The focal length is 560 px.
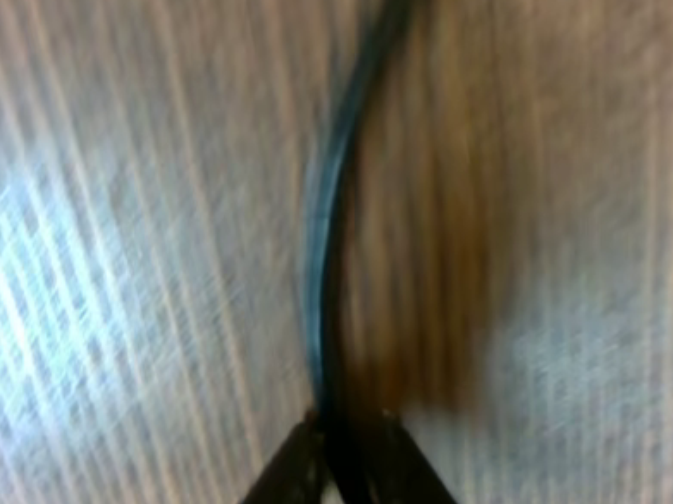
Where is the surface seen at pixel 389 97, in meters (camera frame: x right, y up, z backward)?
(0.008, 0.022, -0.079)

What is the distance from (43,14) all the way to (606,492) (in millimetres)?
120

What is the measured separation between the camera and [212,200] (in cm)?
8.6

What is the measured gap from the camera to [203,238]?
0.288 feet

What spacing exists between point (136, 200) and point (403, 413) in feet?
0.18

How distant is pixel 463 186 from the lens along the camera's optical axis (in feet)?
0.27

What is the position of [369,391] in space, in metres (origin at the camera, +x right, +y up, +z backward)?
(0.006, -0.023, -0.093)

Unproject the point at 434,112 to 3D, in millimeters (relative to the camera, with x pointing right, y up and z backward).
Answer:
(14, 20, -79)

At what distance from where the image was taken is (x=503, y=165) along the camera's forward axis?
0.266ft

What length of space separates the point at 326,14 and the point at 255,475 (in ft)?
0.26

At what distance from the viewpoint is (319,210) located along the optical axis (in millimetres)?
84

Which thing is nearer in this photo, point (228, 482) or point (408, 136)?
point (408, 136)

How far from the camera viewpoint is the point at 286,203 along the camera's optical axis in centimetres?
8.6

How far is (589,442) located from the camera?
3.80 inches

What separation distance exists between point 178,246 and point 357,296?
2.9cm

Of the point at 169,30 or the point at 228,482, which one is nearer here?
the point at 169,30

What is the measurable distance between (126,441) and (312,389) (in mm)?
35

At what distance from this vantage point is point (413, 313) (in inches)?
3.50

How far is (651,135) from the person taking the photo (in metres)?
0.08

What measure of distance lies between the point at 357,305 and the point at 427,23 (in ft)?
0.14
